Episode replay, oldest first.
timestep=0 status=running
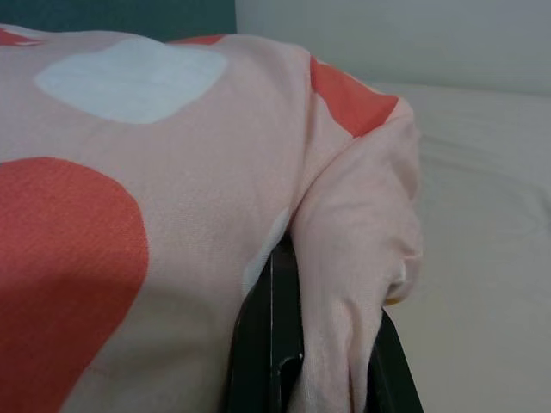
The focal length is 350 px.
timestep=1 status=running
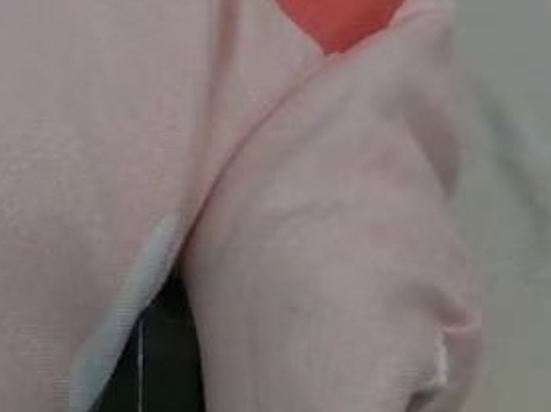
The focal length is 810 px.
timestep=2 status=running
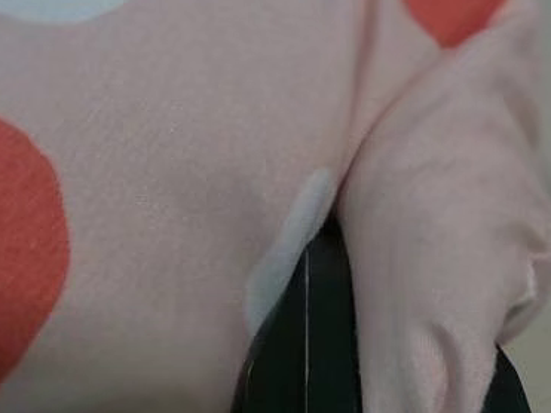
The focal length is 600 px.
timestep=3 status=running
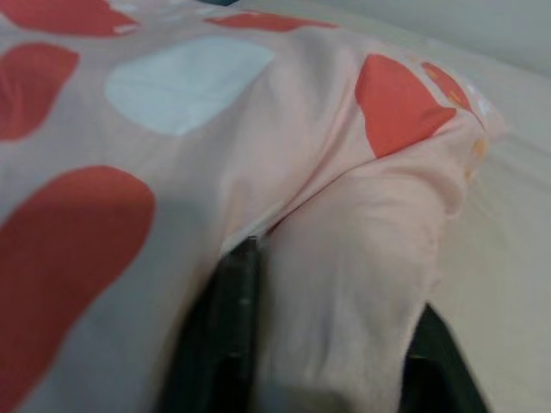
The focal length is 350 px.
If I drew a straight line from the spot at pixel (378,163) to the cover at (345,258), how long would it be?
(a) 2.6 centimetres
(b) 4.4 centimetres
(b)
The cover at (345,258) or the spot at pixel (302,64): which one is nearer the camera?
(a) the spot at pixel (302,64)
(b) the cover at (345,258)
(b)
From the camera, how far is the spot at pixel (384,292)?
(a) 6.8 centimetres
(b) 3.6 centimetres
(a)
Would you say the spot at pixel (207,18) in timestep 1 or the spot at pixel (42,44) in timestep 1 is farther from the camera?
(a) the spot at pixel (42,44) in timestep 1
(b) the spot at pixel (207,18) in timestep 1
(b)
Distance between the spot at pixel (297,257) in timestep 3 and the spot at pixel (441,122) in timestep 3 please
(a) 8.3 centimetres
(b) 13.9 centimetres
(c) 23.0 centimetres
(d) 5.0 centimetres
(a)
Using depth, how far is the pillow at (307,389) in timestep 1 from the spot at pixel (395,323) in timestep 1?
1.5 centimetres
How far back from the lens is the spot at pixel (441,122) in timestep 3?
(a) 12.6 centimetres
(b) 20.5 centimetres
(a)
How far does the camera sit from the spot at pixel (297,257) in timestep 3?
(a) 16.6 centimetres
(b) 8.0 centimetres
(b)
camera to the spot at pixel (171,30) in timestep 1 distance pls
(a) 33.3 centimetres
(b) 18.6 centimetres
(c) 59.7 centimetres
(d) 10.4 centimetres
(d)
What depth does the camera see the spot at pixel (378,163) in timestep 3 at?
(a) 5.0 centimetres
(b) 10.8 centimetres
(b)
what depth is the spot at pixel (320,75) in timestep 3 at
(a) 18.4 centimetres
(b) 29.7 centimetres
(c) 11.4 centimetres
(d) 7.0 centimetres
(c)
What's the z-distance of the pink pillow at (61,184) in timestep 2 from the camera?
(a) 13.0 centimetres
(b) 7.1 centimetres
(b)
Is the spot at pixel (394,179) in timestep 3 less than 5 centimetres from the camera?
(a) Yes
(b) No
(b)
